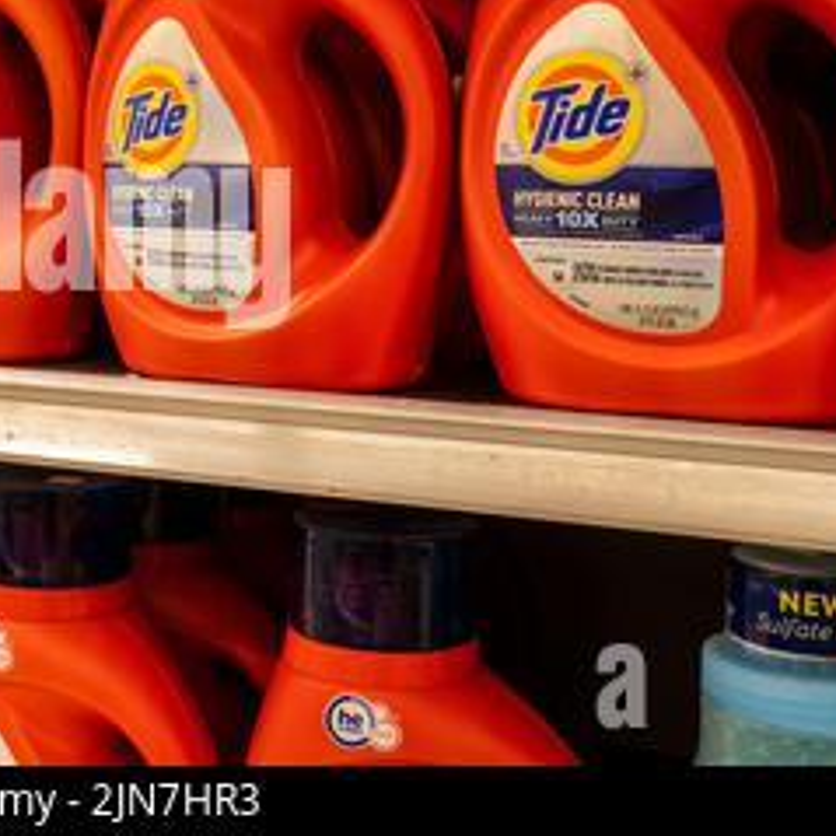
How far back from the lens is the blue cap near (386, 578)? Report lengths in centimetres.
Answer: 114.0 cm or so.
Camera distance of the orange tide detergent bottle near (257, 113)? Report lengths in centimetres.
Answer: The orange tide detergent bottle near (257, 113) sits about 114.4 cm away.
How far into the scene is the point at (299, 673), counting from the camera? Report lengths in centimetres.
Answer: Close to 115.4 cm.
